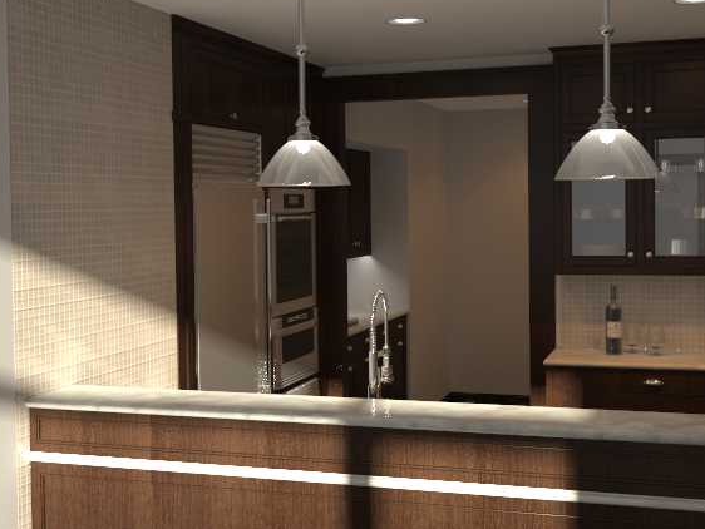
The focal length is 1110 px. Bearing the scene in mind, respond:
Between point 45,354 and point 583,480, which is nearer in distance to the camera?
point 583,480

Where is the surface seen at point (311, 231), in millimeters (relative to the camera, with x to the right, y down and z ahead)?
(-246, -200, 6621)

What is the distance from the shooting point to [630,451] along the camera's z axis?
126 inches

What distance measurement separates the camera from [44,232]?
3840 millimetres

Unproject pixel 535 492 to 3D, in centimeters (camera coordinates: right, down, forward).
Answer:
(53, 66, 326)

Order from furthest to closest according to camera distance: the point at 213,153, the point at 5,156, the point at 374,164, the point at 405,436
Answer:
the point at 374,164 > the point at 213,153 > the point at 5,156 > the point at 405,436

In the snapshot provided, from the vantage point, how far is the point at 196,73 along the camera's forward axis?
5076mm

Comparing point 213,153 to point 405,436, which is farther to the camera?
point 213,153

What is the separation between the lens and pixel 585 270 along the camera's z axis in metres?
6.17

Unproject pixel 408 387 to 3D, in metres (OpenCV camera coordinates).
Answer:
(0.44, 0.98, 8.86)

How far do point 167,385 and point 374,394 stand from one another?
4.22ft

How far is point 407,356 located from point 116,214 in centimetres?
481

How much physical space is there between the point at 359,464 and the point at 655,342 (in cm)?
304

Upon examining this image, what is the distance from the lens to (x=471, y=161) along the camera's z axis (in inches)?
400

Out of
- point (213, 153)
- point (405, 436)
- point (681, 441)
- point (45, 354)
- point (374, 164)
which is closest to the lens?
point (681, 441)

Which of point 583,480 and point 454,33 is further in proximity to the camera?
point 454,33

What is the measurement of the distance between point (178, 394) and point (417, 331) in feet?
17.6

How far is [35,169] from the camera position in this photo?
378 centimetres

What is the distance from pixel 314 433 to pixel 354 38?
2744 millimetres

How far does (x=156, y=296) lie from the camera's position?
15.3ft

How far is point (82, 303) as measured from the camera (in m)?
4.09

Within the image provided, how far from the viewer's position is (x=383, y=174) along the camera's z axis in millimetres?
8820

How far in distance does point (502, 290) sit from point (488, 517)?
6912 mm
